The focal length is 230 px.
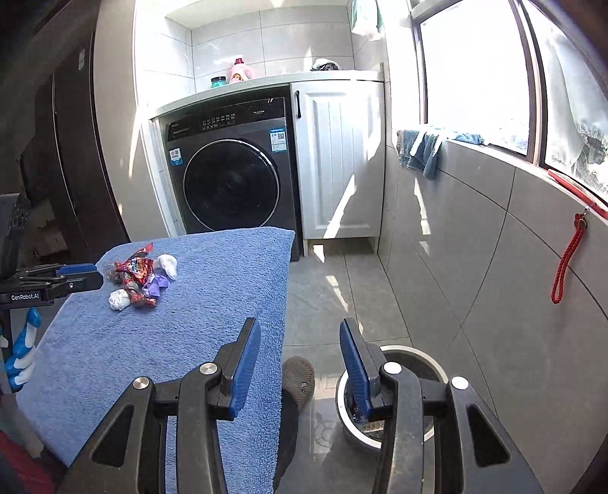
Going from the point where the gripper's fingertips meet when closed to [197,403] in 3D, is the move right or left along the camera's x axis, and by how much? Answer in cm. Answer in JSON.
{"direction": "left", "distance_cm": 3.2}

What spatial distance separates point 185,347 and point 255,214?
88.6 cm

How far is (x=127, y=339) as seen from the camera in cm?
30.1

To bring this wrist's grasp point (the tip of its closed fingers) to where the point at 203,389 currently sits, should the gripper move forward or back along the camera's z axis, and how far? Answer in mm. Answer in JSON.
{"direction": "back", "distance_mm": 65}

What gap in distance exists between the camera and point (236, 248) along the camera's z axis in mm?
500

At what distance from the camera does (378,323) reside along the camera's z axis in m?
0.891

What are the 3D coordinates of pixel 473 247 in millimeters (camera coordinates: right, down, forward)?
(382, -38, 411)

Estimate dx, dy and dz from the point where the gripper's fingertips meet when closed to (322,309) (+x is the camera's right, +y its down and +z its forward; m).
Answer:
(0.094, 0.152, 0.859)

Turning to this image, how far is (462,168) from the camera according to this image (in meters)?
0.405

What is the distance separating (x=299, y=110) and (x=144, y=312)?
941mm

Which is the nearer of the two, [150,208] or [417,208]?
[417,208]

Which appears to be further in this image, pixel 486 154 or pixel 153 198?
pixel 153 198

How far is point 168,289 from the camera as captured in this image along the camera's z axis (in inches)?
15.86

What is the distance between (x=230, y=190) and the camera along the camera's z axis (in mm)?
1027

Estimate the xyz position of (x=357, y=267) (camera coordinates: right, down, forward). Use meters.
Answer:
(0.303, 0.015, 1.203)

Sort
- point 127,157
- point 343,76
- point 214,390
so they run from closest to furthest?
point 214,390 < point 343,76 < point 127,157

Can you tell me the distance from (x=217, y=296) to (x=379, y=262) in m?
1.019

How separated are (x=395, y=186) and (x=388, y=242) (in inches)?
11.43

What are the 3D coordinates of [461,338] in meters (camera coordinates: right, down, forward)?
(0.399, 0.182, 0.458)

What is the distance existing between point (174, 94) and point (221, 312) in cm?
144.3

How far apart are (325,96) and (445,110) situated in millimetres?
502

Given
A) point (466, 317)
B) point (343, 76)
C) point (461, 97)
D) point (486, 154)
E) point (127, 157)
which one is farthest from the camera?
point (127, 157)

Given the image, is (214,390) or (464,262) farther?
(464,262)

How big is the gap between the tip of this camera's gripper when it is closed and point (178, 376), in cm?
23.1

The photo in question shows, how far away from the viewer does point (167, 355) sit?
280mm

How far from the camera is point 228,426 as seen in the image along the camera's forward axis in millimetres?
200

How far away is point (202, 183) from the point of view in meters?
1.011
